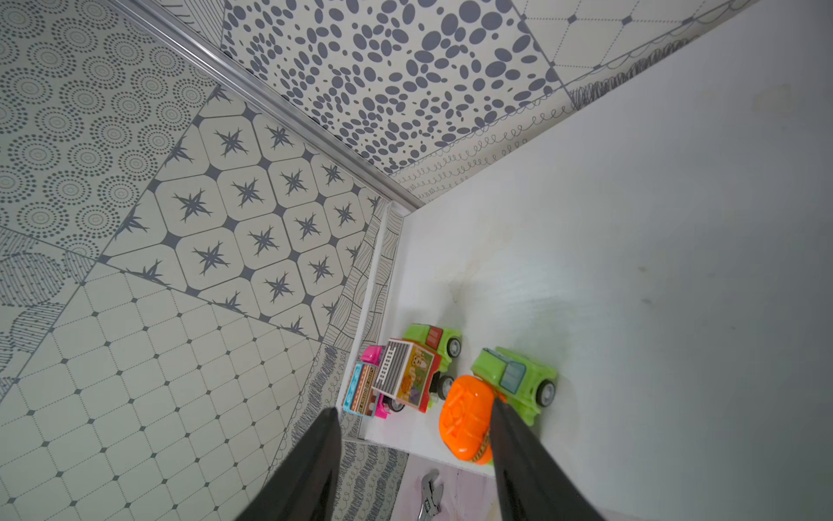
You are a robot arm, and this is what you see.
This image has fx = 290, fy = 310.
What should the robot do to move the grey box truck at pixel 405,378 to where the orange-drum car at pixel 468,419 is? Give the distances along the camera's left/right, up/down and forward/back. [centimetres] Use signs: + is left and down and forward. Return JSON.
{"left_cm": -2.7, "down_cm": 0.1, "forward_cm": -3.7}
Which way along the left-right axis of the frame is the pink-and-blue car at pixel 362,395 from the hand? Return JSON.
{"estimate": "left"}
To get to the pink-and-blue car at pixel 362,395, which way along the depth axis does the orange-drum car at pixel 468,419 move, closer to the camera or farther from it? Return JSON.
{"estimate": "farther"}
